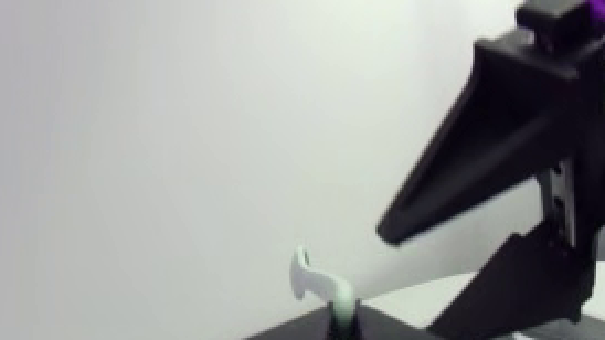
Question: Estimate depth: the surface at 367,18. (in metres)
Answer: 0.866 metres

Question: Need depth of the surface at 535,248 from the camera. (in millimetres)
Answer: 224 millimetres

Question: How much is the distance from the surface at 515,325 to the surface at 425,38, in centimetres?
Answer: 84.1 centimetres

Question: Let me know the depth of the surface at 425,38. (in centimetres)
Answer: 95.7 centimetres

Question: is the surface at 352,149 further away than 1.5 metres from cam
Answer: no

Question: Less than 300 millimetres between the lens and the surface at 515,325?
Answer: yes

